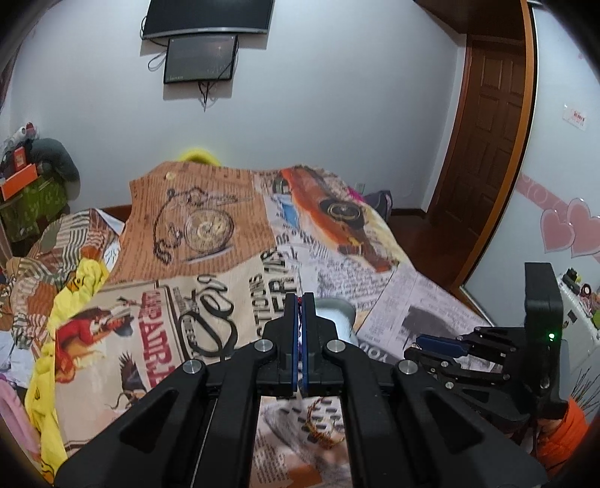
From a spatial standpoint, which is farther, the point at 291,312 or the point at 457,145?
the point at 457,145

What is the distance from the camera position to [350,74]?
4.013 feet

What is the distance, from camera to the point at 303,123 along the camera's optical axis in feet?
4.466

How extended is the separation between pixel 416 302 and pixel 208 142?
136.9 centimetres

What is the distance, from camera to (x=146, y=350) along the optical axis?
0.710ft

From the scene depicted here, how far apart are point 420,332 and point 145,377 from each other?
0.375 meters

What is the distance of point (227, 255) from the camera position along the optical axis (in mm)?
501

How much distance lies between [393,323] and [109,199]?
1.715m

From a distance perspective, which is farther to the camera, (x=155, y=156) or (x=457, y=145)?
(x=457, y=145)

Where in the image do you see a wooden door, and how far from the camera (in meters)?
[483, 150], 1.344 meters

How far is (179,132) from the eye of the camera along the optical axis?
3.700 ft

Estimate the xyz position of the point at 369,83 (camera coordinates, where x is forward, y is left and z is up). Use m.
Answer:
(1.296, -0.482, 1.112)

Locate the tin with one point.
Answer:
(333, 315)

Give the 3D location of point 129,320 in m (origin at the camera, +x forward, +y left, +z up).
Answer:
(0.241, 0.236, -0.109)

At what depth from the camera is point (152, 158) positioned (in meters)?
1.146

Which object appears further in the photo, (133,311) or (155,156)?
(155,156)

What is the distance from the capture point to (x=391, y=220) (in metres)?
2.014

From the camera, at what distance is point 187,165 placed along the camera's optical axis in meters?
0.680

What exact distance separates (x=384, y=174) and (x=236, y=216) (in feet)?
5.211
